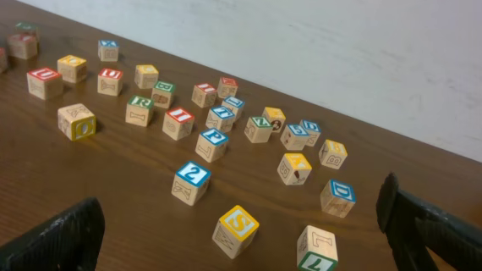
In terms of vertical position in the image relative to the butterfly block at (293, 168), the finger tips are further down.
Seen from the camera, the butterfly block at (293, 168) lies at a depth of 13.9 inches.
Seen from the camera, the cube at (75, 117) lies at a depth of 12.5 inches.
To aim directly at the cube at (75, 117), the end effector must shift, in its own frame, down.
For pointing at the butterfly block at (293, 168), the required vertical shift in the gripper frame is down.
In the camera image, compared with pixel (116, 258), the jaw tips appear higher.
